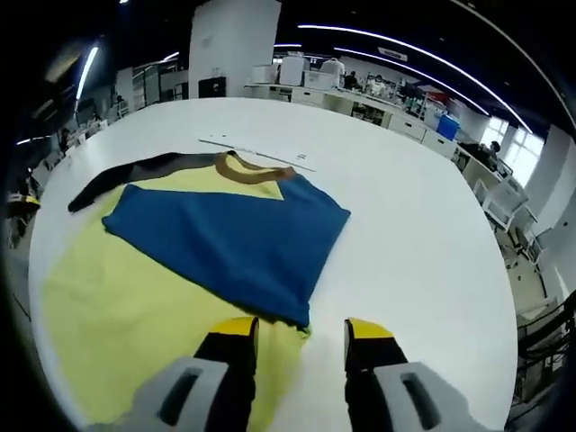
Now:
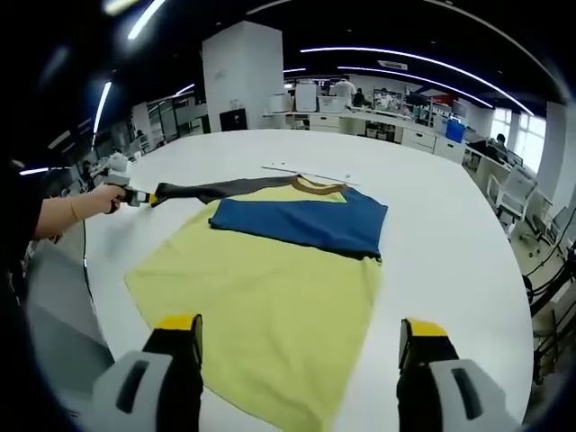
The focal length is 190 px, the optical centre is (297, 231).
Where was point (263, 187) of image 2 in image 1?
[181, 168]
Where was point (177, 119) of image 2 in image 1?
[161, 85]
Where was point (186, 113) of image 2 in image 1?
[171, 80]
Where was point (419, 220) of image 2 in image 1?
[398, 242]
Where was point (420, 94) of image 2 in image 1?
[416, 87]
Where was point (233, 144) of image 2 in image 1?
[191, 112]
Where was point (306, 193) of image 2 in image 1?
[228, 181]
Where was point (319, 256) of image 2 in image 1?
[205, 303]
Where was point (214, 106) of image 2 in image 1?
[195, 73]
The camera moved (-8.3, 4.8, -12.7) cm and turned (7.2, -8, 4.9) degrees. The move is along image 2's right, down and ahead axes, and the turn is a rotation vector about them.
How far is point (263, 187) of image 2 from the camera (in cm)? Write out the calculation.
Same point in image 1: (181, 168)
Lens distortion: too large to triangulate
Estimated depth: about 43.0 cm
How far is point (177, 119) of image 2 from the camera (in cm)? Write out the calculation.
Same point in image 1: (161, 85)
Lens distortion: too large to triangulate
Estimated depth: about 436.6 cm
